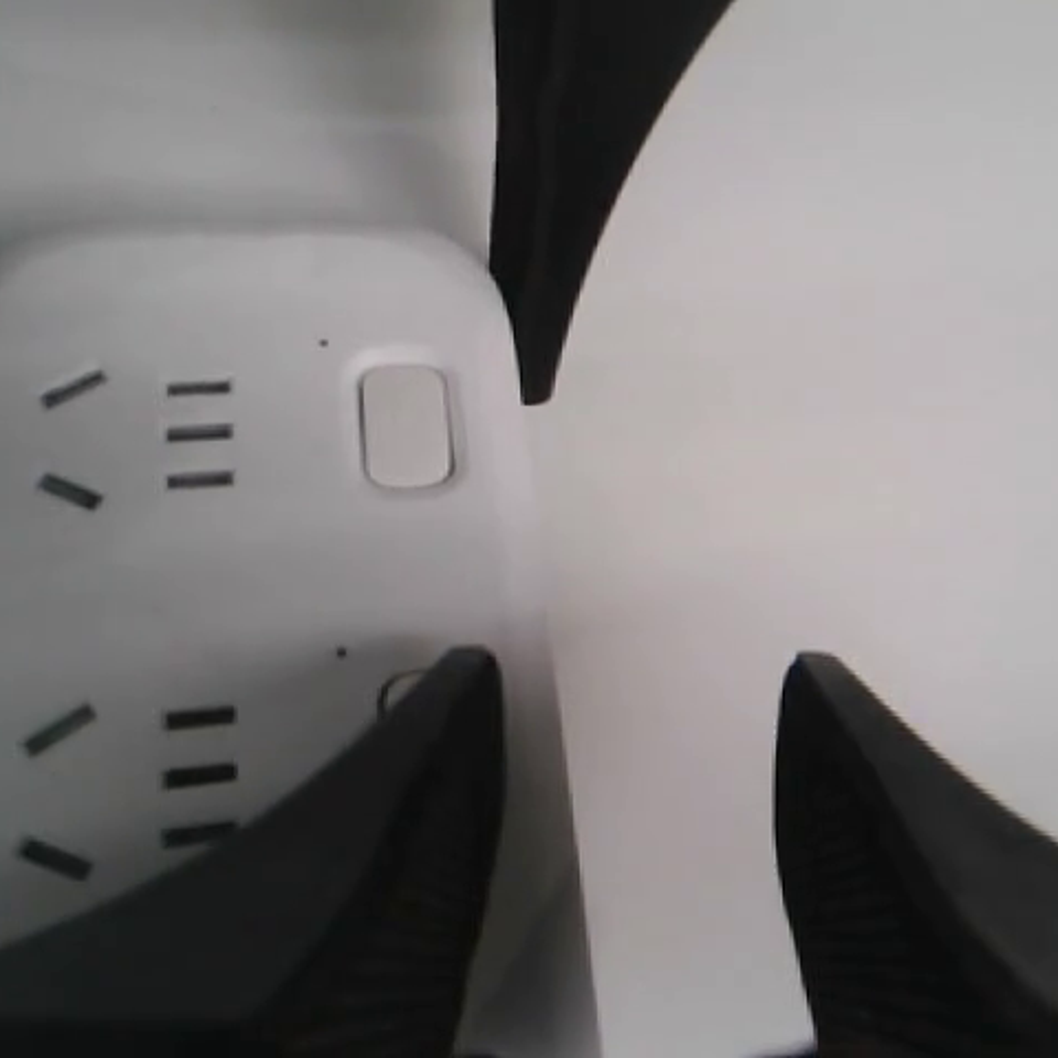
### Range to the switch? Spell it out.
Fourteen centimetres.

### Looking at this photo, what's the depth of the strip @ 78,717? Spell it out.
Twelve centimetres.

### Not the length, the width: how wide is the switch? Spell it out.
One centimetre.

